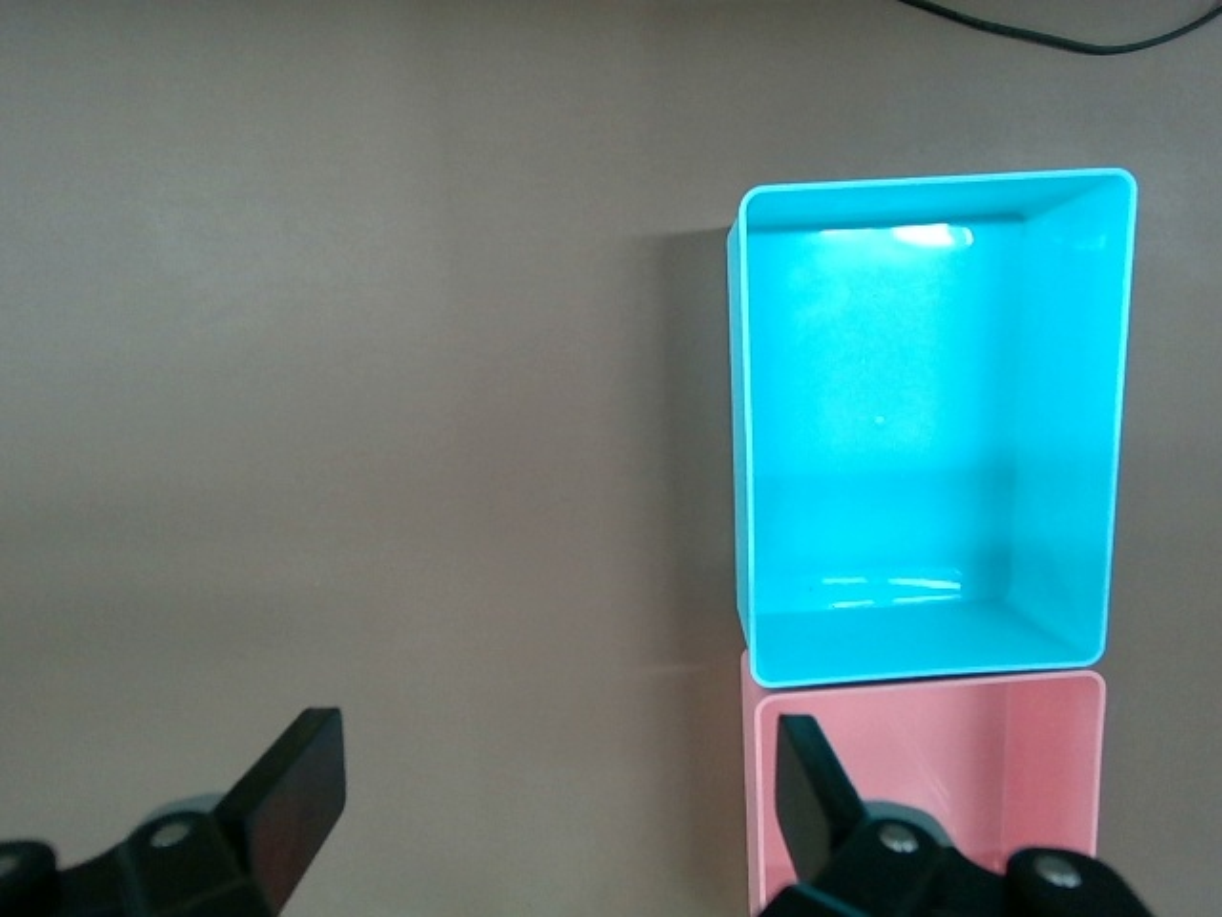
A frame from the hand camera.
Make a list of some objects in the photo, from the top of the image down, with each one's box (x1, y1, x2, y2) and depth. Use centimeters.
blue plastic bin: [727, 168, 1136, 688], 55.5 cm
pink plastic bin: [743, 659, 1106, 913], 61.2 cm

